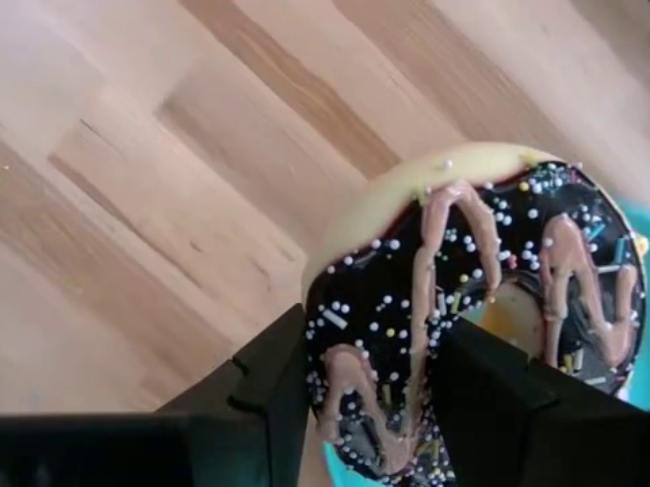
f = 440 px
What's the range from the camera to the spot at pixel (413, 153)?
Options: 2 cm | 20 cm | 10 cm | 5 cm
=> 20 cm
Based on this photo, what's the distance between the spot at pixel (289, 188) and the spot at pixel (233, 323)?
Options: 4 cm | 7 cm | 26 cm | 13 cm
=> 7 cm
How far from the camera would you say the chocolate donut seen at (465, 305) is?
Options: 9 cm | 13 cm
=> 9 cm
Give me the direct distance from the chocolate donut seen at (465, 305) to the spot at pixel (578, 26).
Options: 17 cm | 36 cm | 165 cm | 77 cm
=> 17 cm
